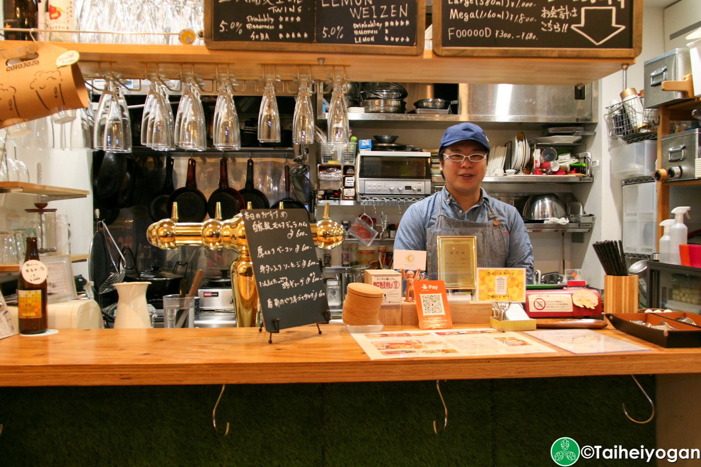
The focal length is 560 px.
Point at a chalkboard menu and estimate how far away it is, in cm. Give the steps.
Position in the image: (286, 268)
Edge pixels: (270, 209), (300, 325)
Apparent size = sqrt((300 - 270)**2 + (325 - 209)**2) = 120 px
Physical size ~ 26.1 cm
Depth = focal length * physical size / apparent size = 560 * 26.1 / 120 = 121.8 cm
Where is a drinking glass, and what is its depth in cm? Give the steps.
Position in the image: (225, 120)
Edge pixels: (224, 79), (227, 149)
Apparent size = sqrt((227 - 224)**2 + (149 - 79)**2) = 70 px
Physical size ~ 17.5 cm
Depth = focal length * physical size / apparent size = 560 * 17.5 / 70 = 140.0 cm
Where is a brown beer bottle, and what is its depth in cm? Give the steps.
Position in the image: (32, 292)
Edge pixels: (32, 237), (32, 333)
Apparent size = 333 - 237 = 96 px
Physical size ~ 22.1 cm
Depth = focal length * physical size / apparent size = 560 * 22.1 / 96 = 128.9 cm
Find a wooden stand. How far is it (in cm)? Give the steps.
Position in the image: (455, 312)
Edge pixels: (401, 313), (490, 312)
Apparent size = sqrt((490 - 401)**2 + (313 - 312)**2) = 89 px
Physical size ~ 21.8 cm
Depth = focal length * physical size / apparent size = 560 * 21.8 / 89 = 137.2 cm
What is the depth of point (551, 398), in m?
1.236
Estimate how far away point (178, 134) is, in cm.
137.3
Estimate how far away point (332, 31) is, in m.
1.355
